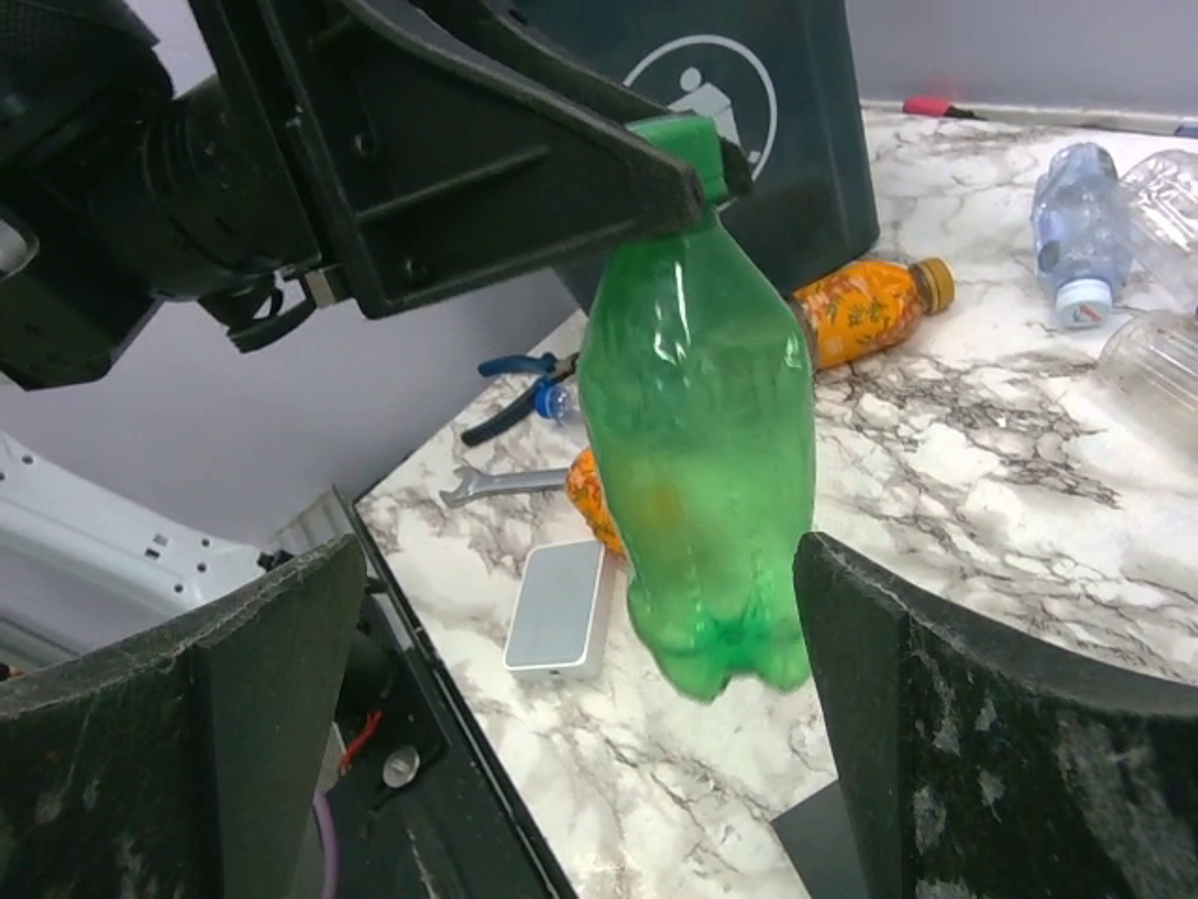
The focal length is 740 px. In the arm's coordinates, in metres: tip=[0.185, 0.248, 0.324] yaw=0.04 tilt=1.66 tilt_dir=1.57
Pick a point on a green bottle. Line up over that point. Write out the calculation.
Green bottle: at (697, 394)
Going straight down, the gripper lands: below the picture
Error right in the picture ≈ 0.030 m
Error up in the picture ≈ 0.039 m
Picture right, in the arm's axes = (cos(yaw), sin(yaw)) = (cos(0.04), sin(0.04)) = (0.999, 0.040)
Picture up, in the arm's axes = (-sin(yaw), cos(yaw)) = (-0.040, 0.999)
Move = error right × picture right + error up × picture up = 0.030 × (0.999, 0.040) + 0.039 × (-0.040, 0.999) = (0.028, 0.040) m
Goal = tip + move = (0.185, 0.248) + (0.028, 0.040) = (0.213, 0.288) m
Distance to move = √(0.028² + 0.040²) = 0.049 m
Already lined up (within 0.02 m)? 0.049 ≥ 0.02, so no
